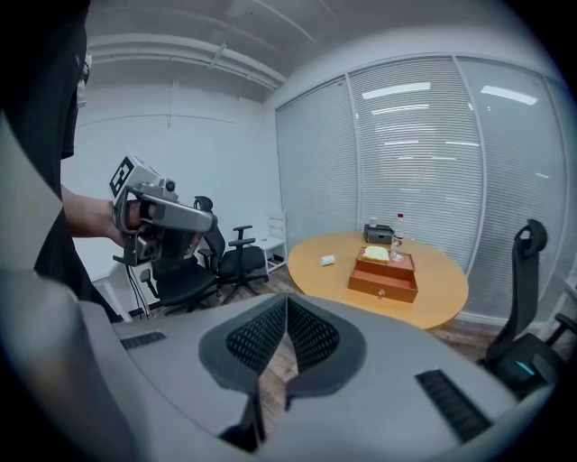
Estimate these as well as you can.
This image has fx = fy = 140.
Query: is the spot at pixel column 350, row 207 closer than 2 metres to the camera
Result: yes
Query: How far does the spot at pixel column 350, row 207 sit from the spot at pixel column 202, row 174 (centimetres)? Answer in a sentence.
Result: The vector from the spot at pixel column 202, row 174 to the spot at pixel column 350, row 207 has a length of 169.7 centimetres.
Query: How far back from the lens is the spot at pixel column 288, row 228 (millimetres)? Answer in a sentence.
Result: Relative to the camera, the spot at pixel column 288, row 228 sits at a depth of 1987 millimetres.
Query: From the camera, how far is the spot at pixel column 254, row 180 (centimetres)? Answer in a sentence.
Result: The camera is separated from the spot at pixel column 254, row 180 by 186.7 centimetres.
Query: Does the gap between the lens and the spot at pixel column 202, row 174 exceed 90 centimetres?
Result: yes
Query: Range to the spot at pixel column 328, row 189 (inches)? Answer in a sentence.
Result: From the viewpoint of this photo, the spot at pixel column 328, row 189 is 56.3 inches away.
